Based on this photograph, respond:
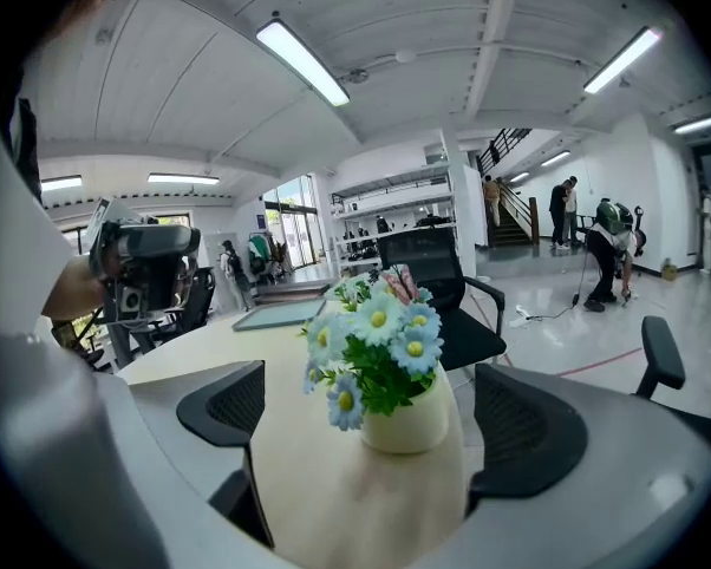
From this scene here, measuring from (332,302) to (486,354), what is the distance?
0.681 meters

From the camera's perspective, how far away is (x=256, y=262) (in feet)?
15.388

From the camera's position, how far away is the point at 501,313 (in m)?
0.656

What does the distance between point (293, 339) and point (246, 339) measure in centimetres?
17.7

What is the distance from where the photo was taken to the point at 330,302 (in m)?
0.671

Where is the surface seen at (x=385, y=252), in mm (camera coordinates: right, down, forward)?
(180, -195, 1040)

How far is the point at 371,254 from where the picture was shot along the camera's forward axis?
2.983 meters

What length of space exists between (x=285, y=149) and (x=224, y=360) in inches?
139.46

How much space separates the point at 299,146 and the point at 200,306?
299.7cm

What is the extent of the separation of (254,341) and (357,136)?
3.364 meters

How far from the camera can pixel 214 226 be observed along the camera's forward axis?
3707 mm

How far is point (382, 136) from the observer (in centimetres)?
248.6

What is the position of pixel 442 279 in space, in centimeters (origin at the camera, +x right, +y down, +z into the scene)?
(51.2, -3.0, 97.9)

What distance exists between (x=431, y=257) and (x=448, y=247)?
5.15 inches

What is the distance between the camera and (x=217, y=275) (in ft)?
11.610

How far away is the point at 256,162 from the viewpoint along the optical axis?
2.772 metres

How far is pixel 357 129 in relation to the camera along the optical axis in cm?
239.4

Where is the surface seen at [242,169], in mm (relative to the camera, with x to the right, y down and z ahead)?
(-2045, -2037, 2557)
